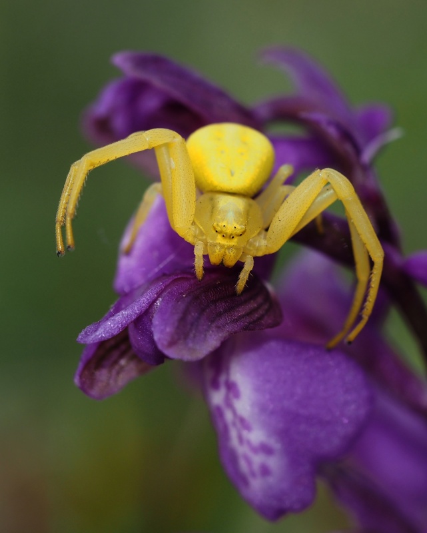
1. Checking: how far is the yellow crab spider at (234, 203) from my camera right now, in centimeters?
about 7.7 centimeters
